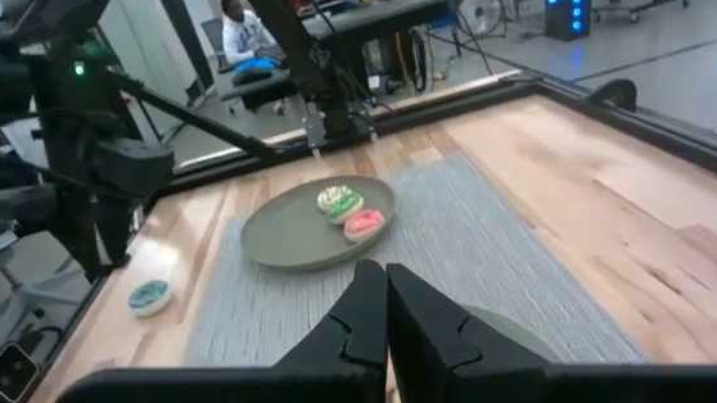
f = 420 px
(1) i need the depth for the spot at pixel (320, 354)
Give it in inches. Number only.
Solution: 2.4
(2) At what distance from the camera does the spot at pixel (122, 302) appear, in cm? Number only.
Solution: 49.0
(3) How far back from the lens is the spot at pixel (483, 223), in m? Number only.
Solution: 0.459
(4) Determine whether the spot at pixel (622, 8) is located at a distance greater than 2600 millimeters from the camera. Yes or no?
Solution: yes
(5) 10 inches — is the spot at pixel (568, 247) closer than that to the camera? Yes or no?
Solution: no
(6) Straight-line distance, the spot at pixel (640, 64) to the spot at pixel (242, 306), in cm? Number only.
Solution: 357.3
